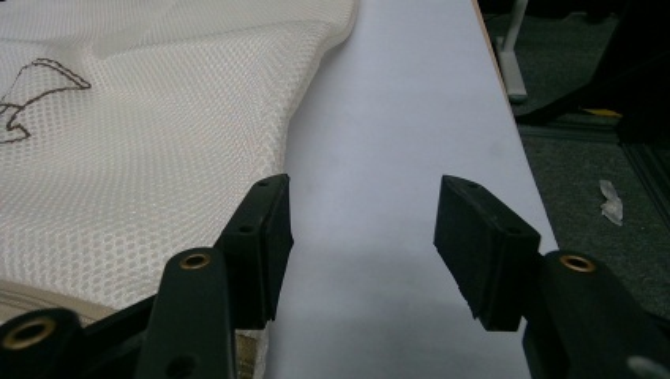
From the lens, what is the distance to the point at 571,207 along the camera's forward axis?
1073 mm

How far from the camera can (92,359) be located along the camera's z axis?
59 mm

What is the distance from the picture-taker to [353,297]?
5.09 inches

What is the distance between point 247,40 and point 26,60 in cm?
16.4

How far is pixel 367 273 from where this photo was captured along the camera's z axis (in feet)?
0.445

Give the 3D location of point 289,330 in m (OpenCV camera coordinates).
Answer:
(-0.016, 0.051, 0.122)

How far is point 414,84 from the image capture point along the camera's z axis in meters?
0.220

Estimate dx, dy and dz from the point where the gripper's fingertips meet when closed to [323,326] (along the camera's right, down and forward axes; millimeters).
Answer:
(-13, 43, 10)

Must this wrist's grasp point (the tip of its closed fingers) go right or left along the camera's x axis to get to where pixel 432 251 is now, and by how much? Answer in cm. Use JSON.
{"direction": "right", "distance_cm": 3.1}

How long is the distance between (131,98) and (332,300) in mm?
192

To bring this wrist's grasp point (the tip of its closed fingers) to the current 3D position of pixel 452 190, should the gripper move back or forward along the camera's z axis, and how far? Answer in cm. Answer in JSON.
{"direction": "back", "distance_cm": 2.0}

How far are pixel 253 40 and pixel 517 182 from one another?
0.580 feet

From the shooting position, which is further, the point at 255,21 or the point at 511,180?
the point at 255,21

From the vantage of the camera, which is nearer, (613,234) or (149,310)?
(149,310)

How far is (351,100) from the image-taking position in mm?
211

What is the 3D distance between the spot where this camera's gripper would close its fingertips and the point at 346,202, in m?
0.047

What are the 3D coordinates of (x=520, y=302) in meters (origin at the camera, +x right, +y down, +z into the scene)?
(0.041, 0.025, 0.075)

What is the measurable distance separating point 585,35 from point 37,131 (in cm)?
233.8

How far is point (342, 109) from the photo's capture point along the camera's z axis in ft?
0.673

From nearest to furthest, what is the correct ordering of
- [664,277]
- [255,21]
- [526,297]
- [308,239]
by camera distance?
[526,297], [308,239], [255,21], [664,277]

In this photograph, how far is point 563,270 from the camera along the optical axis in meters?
0.065

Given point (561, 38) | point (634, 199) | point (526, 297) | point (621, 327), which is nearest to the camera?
point (621, 327)

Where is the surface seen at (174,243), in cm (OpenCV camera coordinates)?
(-6.8, 2.4, 14.7)

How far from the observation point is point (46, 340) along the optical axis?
5.3 cm

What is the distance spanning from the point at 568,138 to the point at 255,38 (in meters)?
1.412

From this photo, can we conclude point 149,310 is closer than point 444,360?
Yes

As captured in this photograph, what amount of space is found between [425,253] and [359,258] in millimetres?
27
